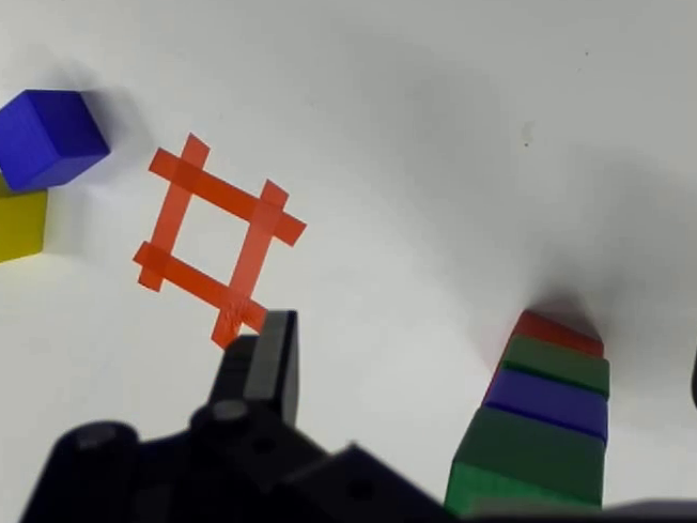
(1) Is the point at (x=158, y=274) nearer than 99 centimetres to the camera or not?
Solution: Yep.
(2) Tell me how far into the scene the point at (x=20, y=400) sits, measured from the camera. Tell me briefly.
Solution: 58.7 centimetres.
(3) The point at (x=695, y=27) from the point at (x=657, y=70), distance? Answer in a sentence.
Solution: It comes to 2.7 centimetres.
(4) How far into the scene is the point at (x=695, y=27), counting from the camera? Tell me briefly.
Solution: Depth: 37.7 centimetres.
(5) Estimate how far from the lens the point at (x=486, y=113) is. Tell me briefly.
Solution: 42.2 centimetres, roughly.
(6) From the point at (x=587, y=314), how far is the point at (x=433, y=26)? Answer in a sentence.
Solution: It's about 19.0 centimetres.
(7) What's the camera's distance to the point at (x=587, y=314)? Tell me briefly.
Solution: Roughly 42.5 centimetres.
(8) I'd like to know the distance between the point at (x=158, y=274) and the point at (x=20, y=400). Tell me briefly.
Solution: Close to 17.6 centimetres.
